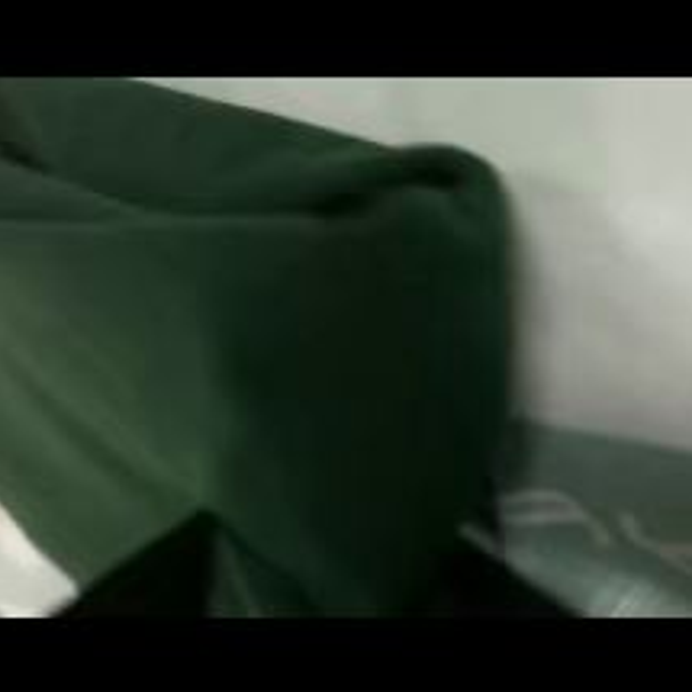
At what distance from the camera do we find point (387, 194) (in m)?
0.14

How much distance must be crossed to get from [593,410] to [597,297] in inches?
0.89

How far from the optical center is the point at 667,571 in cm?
13.6

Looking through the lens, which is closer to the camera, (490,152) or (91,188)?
(490,152)

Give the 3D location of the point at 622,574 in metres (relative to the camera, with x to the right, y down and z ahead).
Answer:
(0.053, 0.044, 0.143)

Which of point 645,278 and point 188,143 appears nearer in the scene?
point 645,278

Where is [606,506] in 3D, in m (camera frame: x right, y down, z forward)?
(0.049, 0.030, 0.140)

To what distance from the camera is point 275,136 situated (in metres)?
0.15

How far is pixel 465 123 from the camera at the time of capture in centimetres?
12.7

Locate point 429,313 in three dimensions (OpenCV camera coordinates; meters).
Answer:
(0.015, -0.006, 0.136)

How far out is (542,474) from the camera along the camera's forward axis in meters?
0.15

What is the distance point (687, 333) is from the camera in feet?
0.38

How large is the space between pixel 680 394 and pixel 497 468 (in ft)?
0.13

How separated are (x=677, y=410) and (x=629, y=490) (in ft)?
0.07

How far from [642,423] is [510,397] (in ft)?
0.07

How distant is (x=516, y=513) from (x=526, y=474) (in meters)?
0.01

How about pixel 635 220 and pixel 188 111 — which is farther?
pixel 188 111

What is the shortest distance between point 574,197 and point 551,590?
0.08 metres

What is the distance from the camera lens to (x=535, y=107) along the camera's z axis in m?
0.12

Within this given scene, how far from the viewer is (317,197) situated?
143mm

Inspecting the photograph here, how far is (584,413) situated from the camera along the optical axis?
0.434ft
